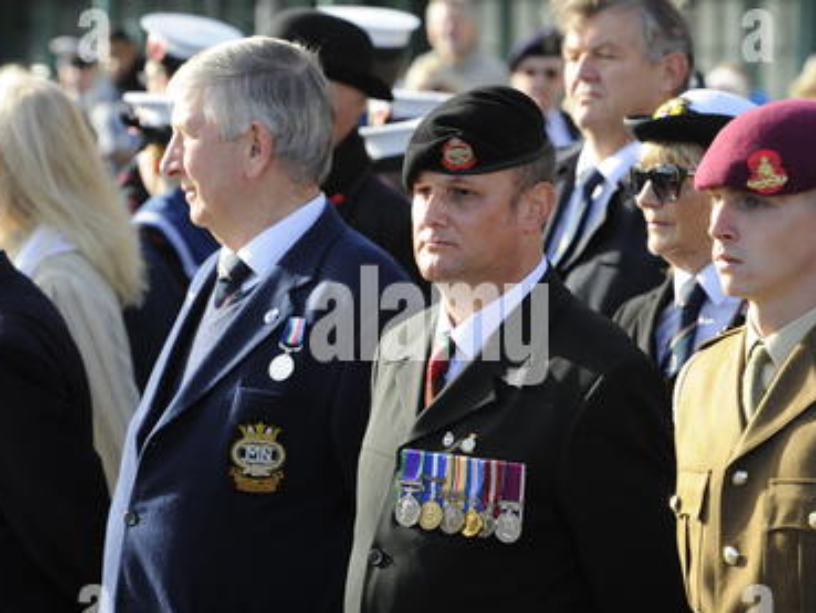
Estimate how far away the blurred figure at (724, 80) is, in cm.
2278.1
